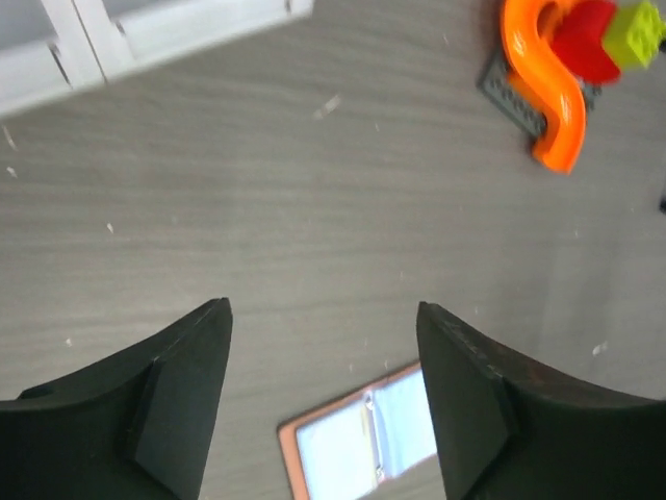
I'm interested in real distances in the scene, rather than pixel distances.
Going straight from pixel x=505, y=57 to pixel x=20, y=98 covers 33 cm.
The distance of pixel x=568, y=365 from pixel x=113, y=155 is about 51 cm.
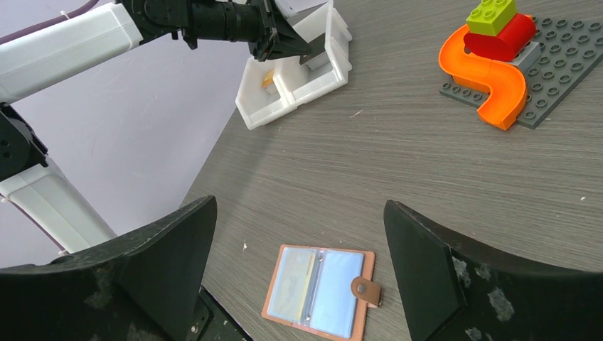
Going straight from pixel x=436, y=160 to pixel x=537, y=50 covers 16 cm.
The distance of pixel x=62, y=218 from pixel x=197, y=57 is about 54 cm.
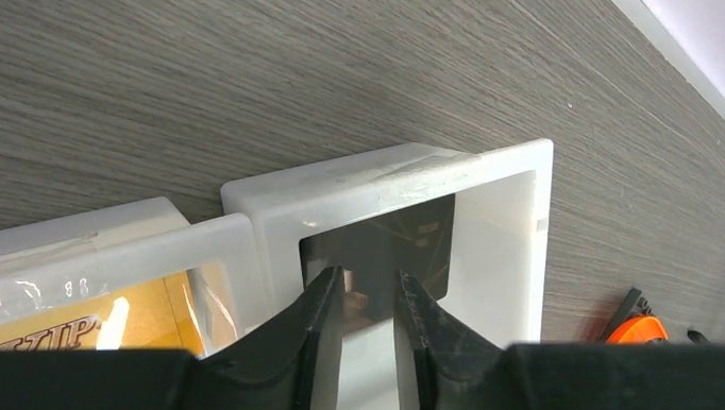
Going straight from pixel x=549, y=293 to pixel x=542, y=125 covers 13 cm.
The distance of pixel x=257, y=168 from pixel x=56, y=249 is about 9 cm.
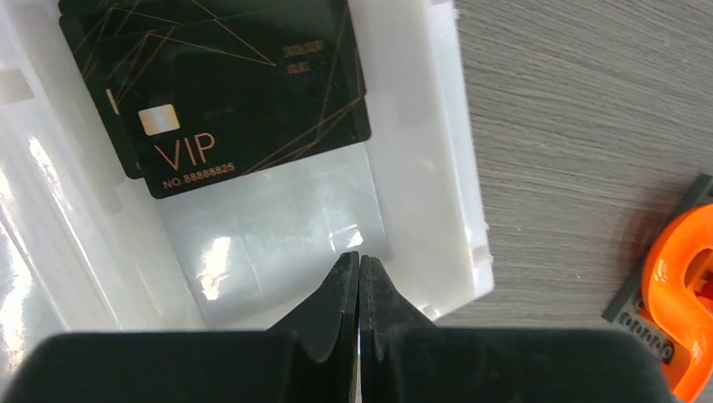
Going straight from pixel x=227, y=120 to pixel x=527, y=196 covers 18 cm.
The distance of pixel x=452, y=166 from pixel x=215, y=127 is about 8 cm.
